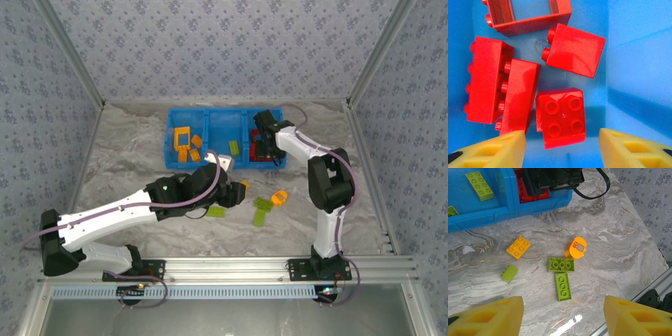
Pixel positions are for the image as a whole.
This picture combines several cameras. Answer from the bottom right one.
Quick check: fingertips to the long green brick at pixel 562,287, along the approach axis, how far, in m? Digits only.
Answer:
0.193
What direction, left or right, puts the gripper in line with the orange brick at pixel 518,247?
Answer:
left
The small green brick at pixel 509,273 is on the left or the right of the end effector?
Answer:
left
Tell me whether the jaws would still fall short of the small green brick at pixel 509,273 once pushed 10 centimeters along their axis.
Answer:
yes
